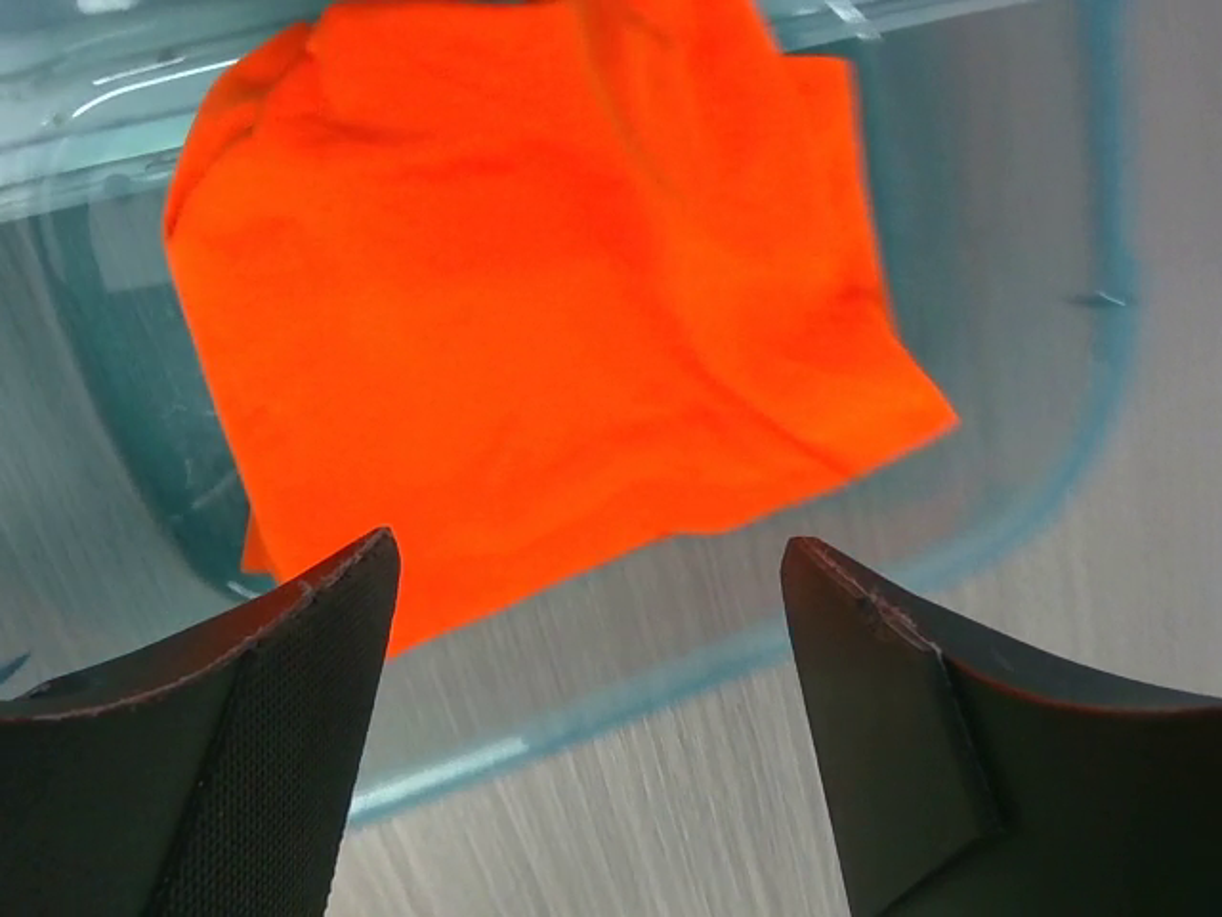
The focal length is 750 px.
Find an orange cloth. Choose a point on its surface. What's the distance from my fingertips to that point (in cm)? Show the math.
Where the fingertips would meet: at (595, 554), depth ≈ 14.9 cm
Orange cloth: at (527, 277), depth ≈ 24.4 cm
Ahead = object depth - fingertip depth = 24.4 - 14.9 = 9.5 cm
Right of the fingertips ≈ -2.4 cm
Down from the fingertips ≈ -7.8 cm
Straight-line distance = sqrt(ahead^2 + right^2 + down^2) = sqrt(9.5^2 + (-2.4)^2 + (-7.8)^2) = 12.5 cm
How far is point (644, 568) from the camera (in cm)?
31.7
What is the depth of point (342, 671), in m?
0.117
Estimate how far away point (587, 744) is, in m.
0.327
